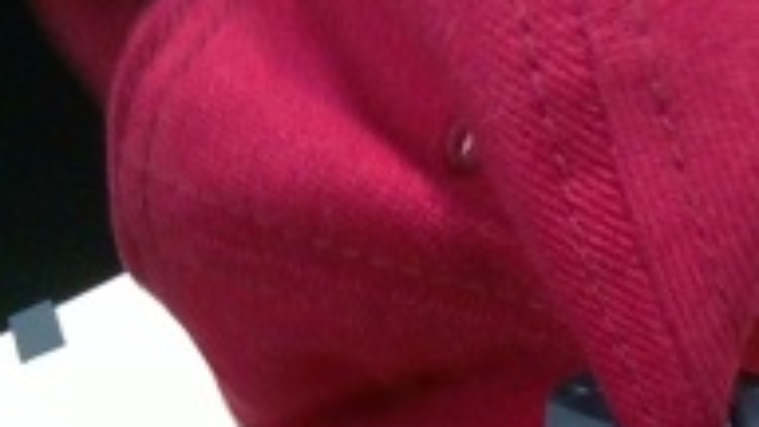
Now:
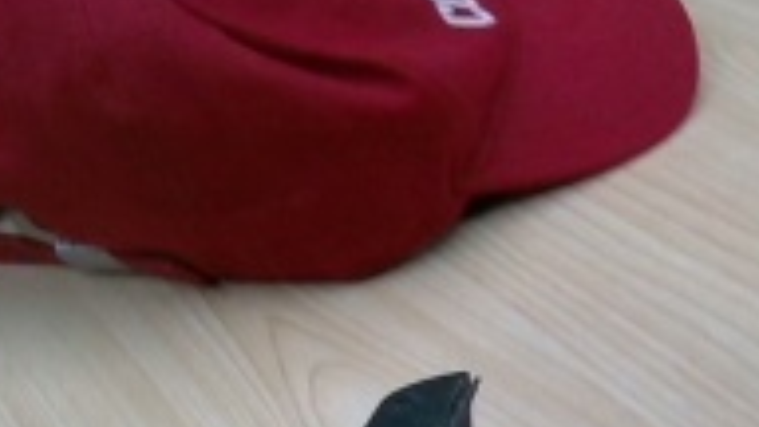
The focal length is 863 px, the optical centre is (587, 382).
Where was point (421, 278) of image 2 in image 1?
out of view
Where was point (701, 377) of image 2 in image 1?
out of view
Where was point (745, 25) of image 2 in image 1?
out of view
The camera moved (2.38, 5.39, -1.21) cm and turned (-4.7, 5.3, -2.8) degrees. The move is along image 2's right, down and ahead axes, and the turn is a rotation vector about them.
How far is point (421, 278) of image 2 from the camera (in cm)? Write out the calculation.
Same point in image 1: out of view, so can't triangulate
Depth ≈ 27.7 cm
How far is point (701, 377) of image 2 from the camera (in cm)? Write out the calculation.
Same point in image 1: out of view, so can't triangulate
Depth ≈ 23.7 cm
